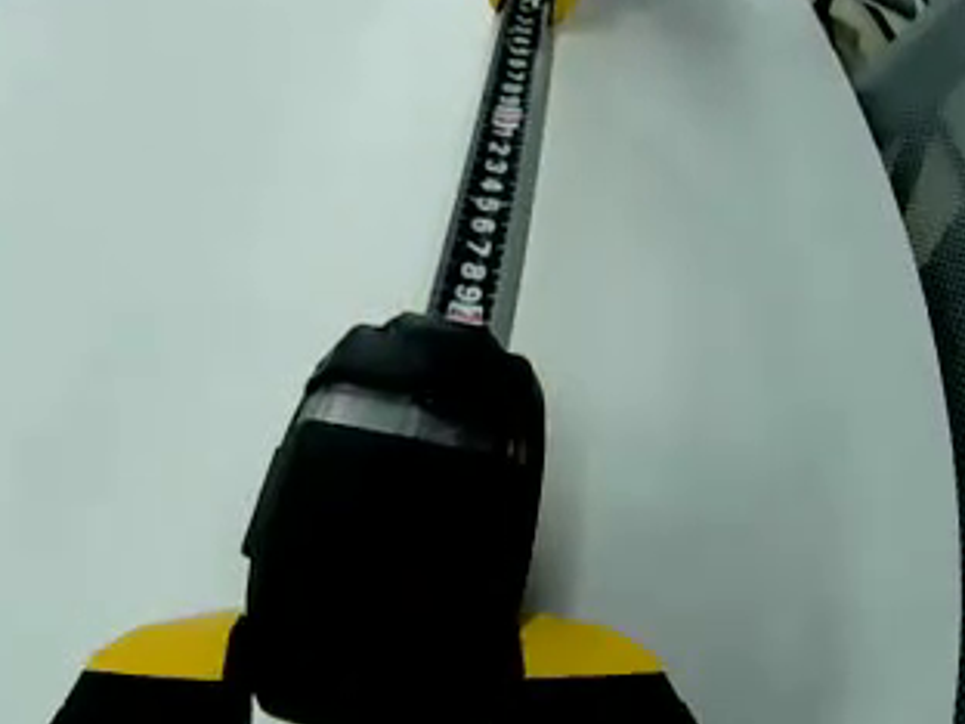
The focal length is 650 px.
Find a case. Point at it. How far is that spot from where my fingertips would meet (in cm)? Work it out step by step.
Where the fingertips would meet: pixel (408, 623), depth ~ 11.6 cm
Case: pixel (397, 527), depth ~ 9.1 cm
Forward = object depth - fingertip depth = 9.1 - 11.6 = -2.5 cm
Right of the fingertips ~ -0.2 cm
Down from the fingertips ~ -2.8 cm
Straight-line distance = sqrt(forward**2 + right**2 + down**2) = sqrt((-2.5)**2 + (-0.2)**2 + (-2.8)**2) = 3.8 cm
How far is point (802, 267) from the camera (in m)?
0.233
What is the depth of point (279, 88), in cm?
29.1
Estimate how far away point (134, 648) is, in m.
0.088
